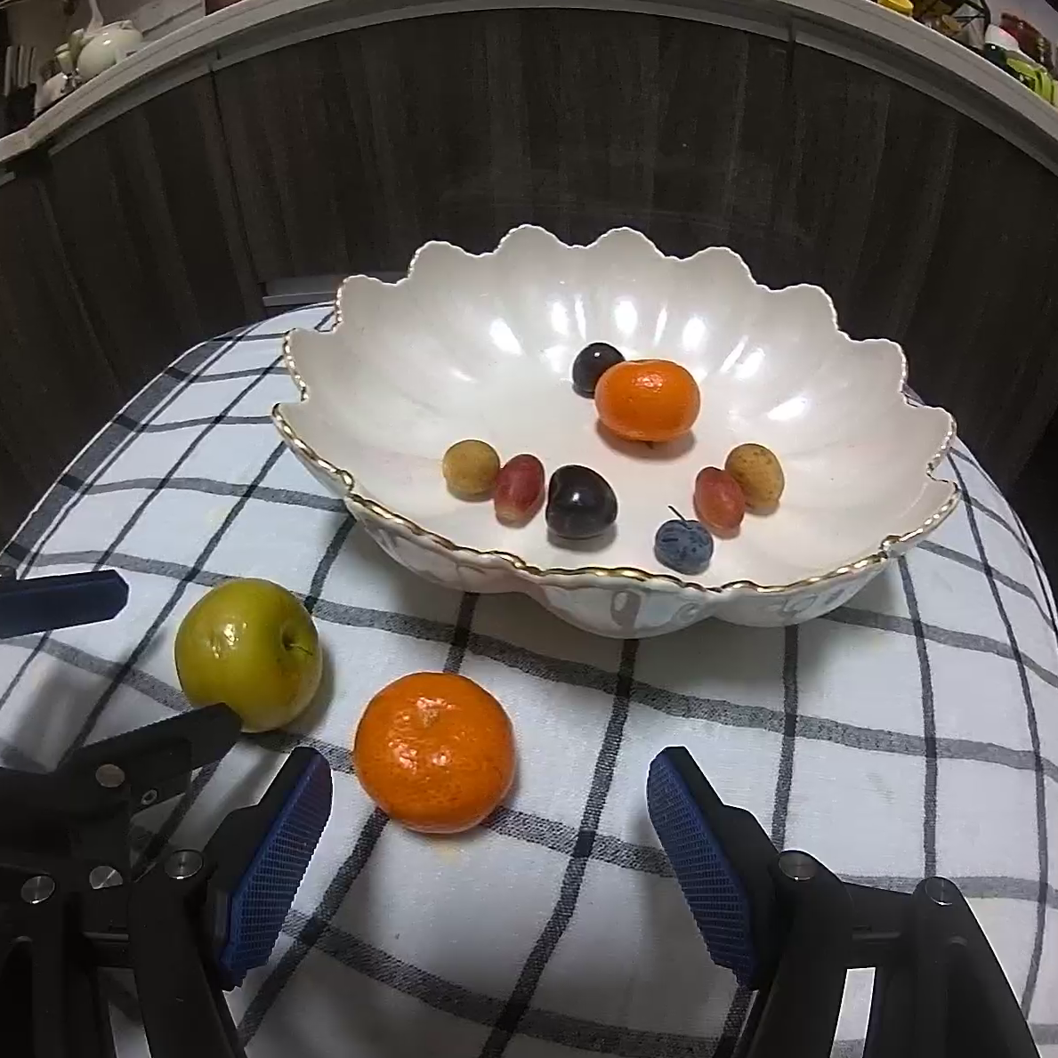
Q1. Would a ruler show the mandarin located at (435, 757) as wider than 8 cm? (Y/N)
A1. N

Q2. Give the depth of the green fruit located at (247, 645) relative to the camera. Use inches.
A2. Approximately 5.7 in

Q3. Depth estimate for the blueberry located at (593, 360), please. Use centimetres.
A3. Approximately 25.1 cm

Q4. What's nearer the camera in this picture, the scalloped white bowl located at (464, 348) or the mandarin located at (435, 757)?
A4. The mandarin

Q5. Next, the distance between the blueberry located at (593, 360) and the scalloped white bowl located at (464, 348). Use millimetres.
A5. Approximately 74 mm

